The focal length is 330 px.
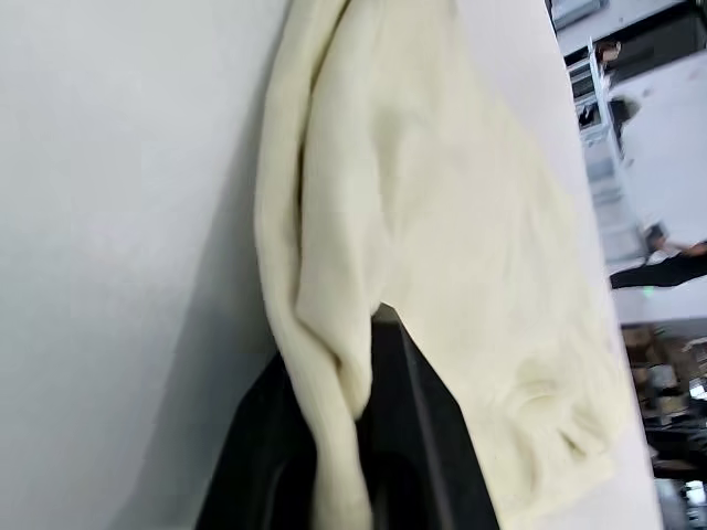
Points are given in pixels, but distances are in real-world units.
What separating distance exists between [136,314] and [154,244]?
0.044ft

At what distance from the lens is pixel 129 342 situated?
61 mm

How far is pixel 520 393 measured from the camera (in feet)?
0.527

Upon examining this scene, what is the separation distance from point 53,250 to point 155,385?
0.029 meters

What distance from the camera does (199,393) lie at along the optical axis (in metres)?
0.067

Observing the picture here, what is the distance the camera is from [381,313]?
0.076 meters

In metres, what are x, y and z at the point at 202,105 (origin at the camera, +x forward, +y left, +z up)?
(0.071, 0.032, 0.038)

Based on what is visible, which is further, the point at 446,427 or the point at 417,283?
the point at 417,283

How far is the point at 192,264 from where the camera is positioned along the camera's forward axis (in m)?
0.067

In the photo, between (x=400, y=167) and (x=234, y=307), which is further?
(x=400, y=167)

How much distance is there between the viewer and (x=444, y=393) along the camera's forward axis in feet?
0.211

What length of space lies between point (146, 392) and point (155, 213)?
34 millimetres

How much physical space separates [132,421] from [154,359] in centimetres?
1.1

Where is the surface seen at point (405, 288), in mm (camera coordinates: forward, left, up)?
(101, -16, -2)

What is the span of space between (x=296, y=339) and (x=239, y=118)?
0.051m

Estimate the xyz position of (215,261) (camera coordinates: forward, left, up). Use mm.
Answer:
(70, 29, 5)

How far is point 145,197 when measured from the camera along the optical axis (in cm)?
6.4

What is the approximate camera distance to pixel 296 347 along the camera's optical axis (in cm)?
6.0

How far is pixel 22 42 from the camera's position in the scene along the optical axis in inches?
2.13
